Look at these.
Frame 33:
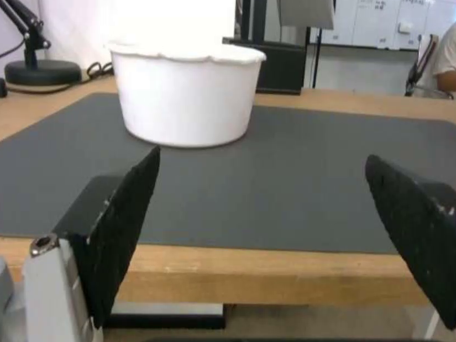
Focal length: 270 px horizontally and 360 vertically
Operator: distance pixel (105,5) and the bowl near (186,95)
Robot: approx. 574 mm
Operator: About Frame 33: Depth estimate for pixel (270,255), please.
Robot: approx. 220 mm
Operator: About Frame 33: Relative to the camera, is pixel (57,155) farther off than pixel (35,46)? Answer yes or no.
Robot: no
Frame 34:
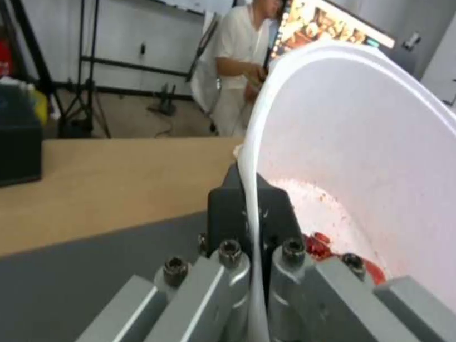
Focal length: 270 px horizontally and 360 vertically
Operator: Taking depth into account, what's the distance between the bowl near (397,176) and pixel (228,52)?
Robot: approx. 1946 mm
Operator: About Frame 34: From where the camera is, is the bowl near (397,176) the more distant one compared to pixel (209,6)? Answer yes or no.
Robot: no
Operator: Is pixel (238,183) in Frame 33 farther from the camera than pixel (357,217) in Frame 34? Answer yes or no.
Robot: yes
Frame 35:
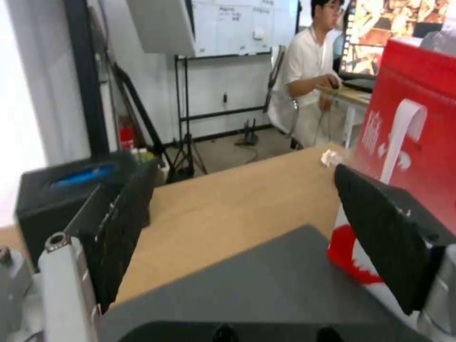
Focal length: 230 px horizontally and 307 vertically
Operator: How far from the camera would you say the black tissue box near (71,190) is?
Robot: approx. 400 mm
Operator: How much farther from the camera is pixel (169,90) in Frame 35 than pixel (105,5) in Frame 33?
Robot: 1854 mm
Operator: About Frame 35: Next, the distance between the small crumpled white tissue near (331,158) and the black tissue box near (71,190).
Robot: approx. 686 mm
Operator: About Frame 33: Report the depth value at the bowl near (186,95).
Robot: approx. 340 mm
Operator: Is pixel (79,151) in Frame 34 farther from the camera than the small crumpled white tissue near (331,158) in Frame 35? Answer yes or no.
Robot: no
